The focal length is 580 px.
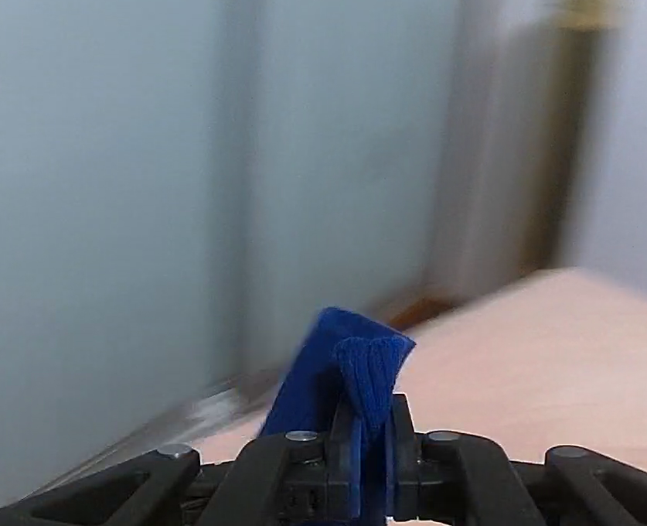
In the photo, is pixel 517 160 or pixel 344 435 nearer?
pixel 344 435

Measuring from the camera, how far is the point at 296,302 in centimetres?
109.2

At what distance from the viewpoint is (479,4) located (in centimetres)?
131.2

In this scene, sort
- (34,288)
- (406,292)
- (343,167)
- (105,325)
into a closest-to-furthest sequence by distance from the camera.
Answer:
(34,288) < (105,325) < (343,167) < (406,292)

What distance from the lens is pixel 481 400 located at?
444 mm

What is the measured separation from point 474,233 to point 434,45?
1.766ft

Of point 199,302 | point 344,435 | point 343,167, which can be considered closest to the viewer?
point 344,435

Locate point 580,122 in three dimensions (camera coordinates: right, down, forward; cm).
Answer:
(51.1, -28.4, 105.4)

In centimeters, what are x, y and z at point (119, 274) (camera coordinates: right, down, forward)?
(-28.4, 1.5, 77.0)

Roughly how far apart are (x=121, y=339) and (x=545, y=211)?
2.815ft

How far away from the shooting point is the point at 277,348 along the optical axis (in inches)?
42.95

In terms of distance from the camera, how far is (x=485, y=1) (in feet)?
4.303

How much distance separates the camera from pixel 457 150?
148.1cm

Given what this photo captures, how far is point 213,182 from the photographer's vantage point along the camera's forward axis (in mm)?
868

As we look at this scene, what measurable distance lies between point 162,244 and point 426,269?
35.41 inches

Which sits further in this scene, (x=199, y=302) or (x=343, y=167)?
(x=343, y=167)

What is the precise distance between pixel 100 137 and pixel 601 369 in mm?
626

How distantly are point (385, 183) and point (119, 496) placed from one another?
46.67 inches

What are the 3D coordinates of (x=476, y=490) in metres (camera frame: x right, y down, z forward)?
(0.022, 0.034, 0.079)

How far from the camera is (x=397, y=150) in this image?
123.4 cm

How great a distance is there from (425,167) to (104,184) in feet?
2.808

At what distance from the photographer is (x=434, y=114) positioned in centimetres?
131.7
